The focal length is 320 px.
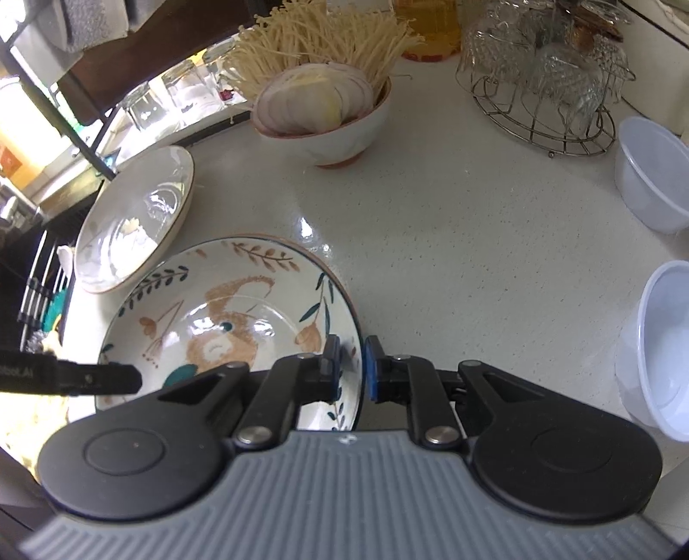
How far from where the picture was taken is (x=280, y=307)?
18.9 cm

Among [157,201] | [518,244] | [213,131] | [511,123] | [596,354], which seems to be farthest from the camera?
[213,131]

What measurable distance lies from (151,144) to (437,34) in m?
0.396

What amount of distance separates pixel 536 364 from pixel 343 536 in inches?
7.22

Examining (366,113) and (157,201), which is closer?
(366,113)

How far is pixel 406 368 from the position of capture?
94 millimetres

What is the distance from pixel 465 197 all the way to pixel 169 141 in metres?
0.355

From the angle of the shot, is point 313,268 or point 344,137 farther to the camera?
point 344,137

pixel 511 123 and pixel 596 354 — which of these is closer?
pixel 596 354

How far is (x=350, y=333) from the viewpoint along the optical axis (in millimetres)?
144

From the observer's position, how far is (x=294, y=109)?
0.198 meters

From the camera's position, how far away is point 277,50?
0.713 ft

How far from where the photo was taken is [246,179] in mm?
295

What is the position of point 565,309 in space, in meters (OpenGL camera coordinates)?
(0.146, -0.030, -0.180)

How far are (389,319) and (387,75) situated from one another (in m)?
0.187

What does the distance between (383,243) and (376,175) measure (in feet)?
0.222

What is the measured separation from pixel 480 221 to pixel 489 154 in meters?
0.075

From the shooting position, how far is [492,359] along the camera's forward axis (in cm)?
17.8

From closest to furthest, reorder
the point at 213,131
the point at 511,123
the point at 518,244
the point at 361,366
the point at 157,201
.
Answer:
the point at 361,366
the point at 518,244
the point at 511,123
the point at 157,201
the point at 213,131

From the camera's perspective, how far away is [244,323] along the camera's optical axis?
0.192m

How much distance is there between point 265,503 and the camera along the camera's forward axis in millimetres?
37

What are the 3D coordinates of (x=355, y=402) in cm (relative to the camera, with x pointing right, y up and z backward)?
(0.2, -5.6, -12.3)

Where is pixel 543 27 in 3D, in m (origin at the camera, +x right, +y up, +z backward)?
(0.148, 0.183, -0.158)
